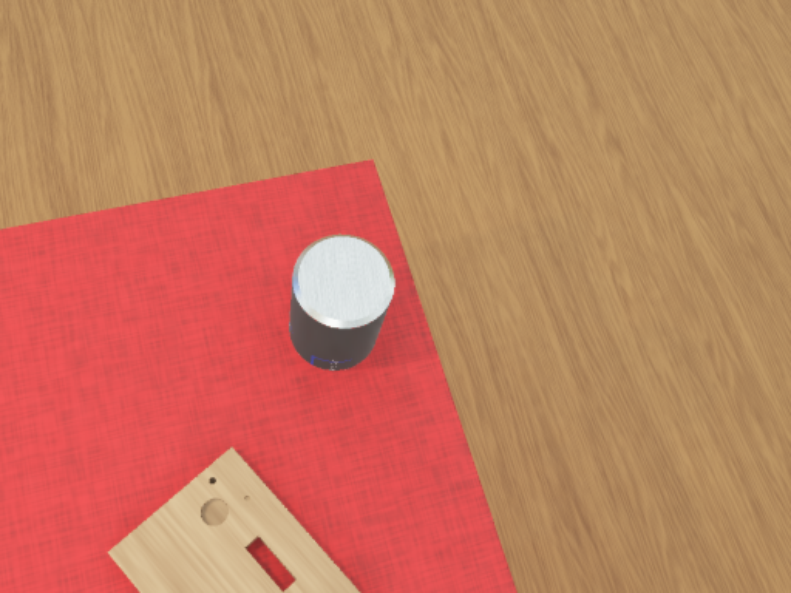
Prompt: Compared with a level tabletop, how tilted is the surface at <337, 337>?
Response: 90°

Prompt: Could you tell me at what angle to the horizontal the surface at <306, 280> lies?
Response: 2°

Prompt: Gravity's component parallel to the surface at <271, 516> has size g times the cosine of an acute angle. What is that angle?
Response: 90°

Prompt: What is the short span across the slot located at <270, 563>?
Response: 1.3 cm

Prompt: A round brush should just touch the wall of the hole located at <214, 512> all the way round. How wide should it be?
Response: 2.0 cm

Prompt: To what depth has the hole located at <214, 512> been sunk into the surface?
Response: 0.6 cm

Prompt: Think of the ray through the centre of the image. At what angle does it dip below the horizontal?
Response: 66°

